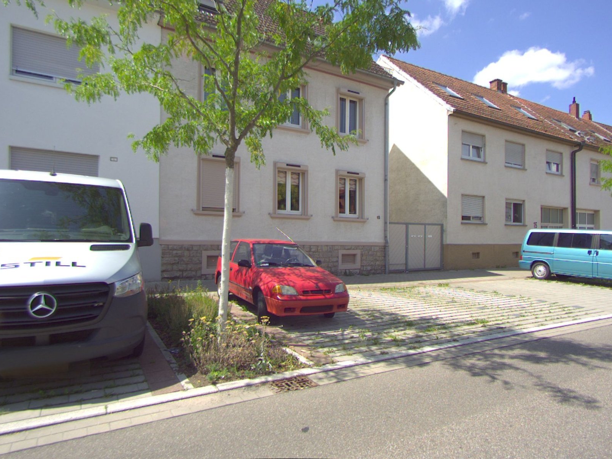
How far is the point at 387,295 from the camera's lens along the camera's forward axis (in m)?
8.71

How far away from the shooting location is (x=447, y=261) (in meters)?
17.2

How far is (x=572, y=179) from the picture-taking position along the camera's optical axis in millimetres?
23437

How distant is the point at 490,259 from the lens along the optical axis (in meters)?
18.9

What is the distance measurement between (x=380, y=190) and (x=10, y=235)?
13.0 meters

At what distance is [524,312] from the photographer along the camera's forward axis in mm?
7573

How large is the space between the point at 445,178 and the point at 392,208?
3.62m

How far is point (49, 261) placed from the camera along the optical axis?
3386 millimetres

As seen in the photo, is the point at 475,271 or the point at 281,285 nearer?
the point at 281,285

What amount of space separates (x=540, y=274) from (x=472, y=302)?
8223mm

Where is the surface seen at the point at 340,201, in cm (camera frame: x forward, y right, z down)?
(1706, 158, -122)

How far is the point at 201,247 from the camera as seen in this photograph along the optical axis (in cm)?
1131

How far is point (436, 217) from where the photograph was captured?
17391 mm

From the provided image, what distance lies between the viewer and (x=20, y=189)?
510cm

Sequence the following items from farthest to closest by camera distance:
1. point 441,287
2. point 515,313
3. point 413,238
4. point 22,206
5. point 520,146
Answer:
point 520,146 → point 413,238 → point 441,287 → point 515,313 → point 22,206

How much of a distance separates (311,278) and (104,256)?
11.0 ft

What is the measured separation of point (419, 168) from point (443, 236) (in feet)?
11.5

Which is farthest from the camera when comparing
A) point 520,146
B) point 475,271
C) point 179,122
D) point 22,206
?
point 520,146

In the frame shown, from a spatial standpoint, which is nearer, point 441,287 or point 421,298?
point 421,298

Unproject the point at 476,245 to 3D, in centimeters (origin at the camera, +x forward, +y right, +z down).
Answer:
(1830, 815, 73)

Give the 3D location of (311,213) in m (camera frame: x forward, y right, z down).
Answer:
(13.41, 0.19, -0.54)

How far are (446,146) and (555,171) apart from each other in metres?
9.39
